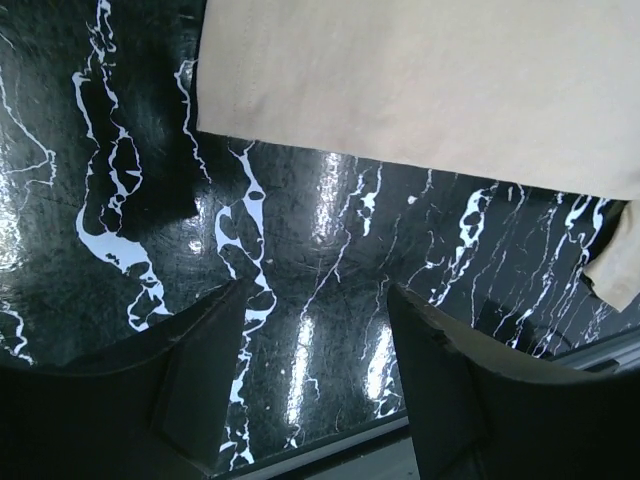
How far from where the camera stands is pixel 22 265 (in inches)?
5.89

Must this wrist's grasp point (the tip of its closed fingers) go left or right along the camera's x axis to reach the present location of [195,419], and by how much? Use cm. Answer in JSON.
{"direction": "left", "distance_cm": 2.9}

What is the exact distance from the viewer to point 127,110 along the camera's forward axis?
14.3cm

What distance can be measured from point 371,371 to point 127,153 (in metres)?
0.223

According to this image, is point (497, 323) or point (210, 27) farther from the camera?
point (497, 323)

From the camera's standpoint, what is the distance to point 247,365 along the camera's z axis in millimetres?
230

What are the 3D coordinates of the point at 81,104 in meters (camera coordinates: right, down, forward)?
(-0.084, -0.049, 0.136)

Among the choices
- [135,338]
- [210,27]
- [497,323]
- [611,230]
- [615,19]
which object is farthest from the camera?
[611,230]

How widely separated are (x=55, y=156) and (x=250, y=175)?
74 millimetres

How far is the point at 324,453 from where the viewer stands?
31.3 cm

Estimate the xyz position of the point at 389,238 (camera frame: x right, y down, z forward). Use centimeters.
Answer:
(4.1, -0.3, 23.7)

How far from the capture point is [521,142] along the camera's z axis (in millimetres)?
253

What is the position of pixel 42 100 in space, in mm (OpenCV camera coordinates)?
(-94, -48, 130)

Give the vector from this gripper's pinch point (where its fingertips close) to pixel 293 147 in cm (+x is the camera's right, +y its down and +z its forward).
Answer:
(-1.1, -6.4, 3.2)

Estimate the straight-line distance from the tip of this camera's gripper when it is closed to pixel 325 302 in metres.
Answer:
0.089

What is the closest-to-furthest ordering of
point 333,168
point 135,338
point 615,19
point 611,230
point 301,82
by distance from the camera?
point 135,338 → point 301,82 → point 333,168 → point 615,19 → point 611,230

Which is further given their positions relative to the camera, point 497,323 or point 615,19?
point 497,323

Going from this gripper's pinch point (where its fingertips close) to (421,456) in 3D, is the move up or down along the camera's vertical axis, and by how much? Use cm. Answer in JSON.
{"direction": "down", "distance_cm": 4.0}

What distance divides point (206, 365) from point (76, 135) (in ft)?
0.324

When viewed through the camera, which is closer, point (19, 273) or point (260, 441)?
point (19, 273)

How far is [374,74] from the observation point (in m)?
0.182

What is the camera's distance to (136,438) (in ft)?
0.214

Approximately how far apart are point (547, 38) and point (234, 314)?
233mm

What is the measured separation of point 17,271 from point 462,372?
0.537ft

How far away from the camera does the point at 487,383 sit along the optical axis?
6.6 cm

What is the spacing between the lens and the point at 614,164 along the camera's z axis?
0.319 metres
